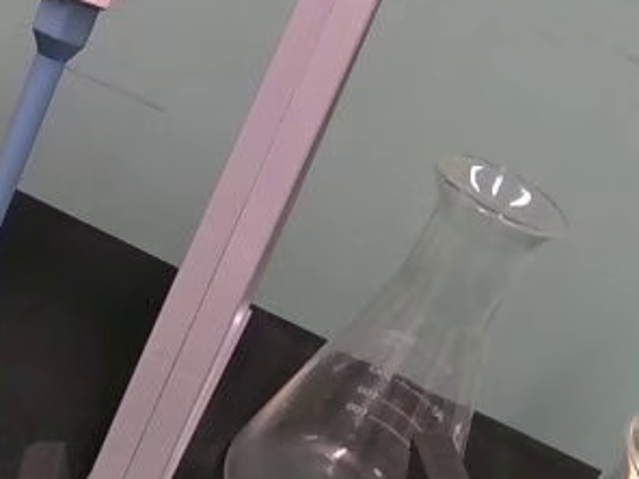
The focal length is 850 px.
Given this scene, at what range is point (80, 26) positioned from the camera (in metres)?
0.229

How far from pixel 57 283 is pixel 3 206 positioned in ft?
0.507

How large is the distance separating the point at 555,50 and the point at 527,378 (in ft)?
0.863

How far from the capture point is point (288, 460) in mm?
295

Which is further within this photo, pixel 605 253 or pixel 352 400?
pixel 605 253

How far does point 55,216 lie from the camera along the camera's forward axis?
436 mm

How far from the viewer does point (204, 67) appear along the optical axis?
26.39 inches

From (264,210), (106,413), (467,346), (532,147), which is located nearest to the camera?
(264,210)

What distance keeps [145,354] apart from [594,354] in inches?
20.18

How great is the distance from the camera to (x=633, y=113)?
2.035 ft

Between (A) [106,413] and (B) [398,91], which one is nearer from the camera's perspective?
(A) [106,413]

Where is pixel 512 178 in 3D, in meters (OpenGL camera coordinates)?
(0.061, 0.020, -0.286)

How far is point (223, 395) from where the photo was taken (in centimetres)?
37.1

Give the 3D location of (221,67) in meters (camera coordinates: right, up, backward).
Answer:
(-0.078, 0.137, -0.667)

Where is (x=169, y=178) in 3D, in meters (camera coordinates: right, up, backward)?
(-0.128, 0.053, -0.716)

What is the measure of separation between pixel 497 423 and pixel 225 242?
0.237 meters

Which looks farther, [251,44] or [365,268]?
[365,268]

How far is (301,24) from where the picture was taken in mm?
238

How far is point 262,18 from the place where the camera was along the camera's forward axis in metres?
0.645

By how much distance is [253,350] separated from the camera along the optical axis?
407 mm

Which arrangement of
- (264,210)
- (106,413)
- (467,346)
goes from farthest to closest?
(106,413) > (467,346) > (264,210)

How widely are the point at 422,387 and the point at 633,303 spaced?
44.4 centimetres
